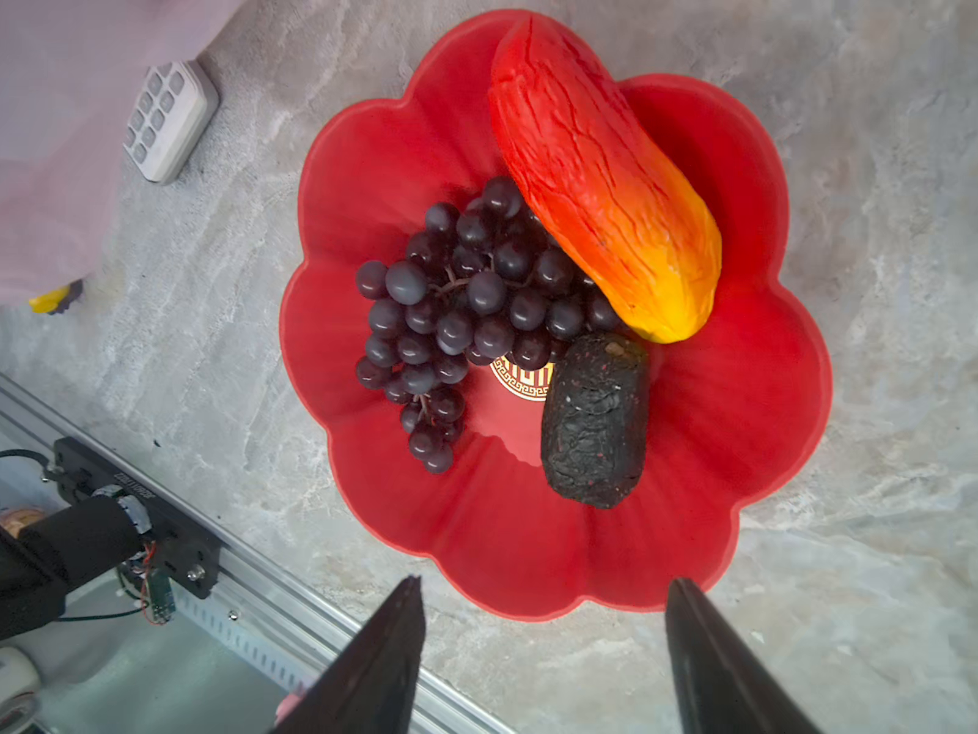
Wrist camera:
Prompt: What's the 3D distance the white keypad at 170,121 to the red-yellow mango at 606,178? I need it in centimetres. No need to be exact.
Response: approximately 29 centimetres

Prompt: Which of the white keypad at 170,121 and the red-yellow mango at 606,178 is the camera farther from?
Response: the white keypad

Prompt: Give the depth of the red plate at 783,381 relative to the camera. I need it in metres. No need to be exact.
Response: approximately 0.16 metres

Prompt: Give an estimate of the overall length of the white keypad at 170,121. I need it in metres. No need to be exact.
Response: approximately 0.08 metres

